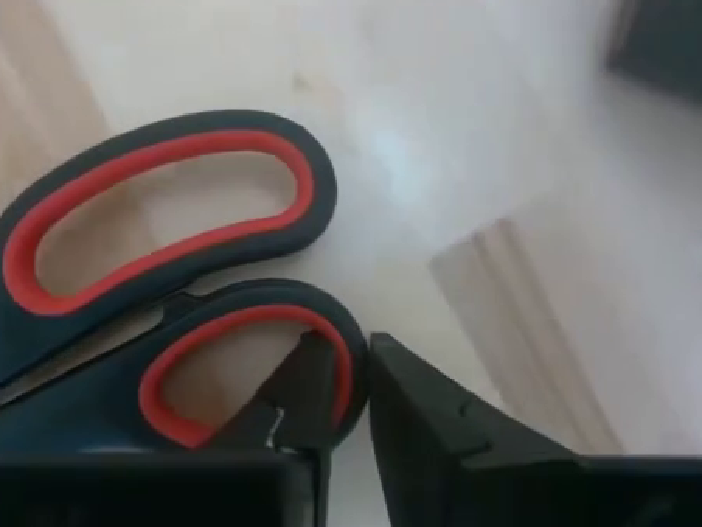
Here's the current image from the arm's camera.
Can you measure pixel x=429, y=164 to pixel x=609, y=205?
Options: 1.0 inches | 1.7 inches | 0.6 inches | 0.3 inches
1.7 inches
Estimate the true distance between pixel x=508, y=442 and pixel x=625, y=196.
Options: 2.0 inches | 3.3 inches | 1.2 inches
3.3 inches
So how far away from us is pixel x=429, y=164 in this picture?
Options: 4.6 inches | 1.5 inches | 3.2 inches | 2.2 inches
4.6 inches
is pixel x=531, y=108 further away than 10 inches from cam
Options: No | Yes
No
I need to know: is pixel x=659, y=123 nearer the camera than pixel x=5, y=131 is?
Options: No | Yes
No
I'm trying to tell which is farther from the camera, pixel x=625, y=196 or pixel x=508, y=442.
Options: pixel x=625, y=196 | pixel x=508, y=442
pixel x=625, y=196
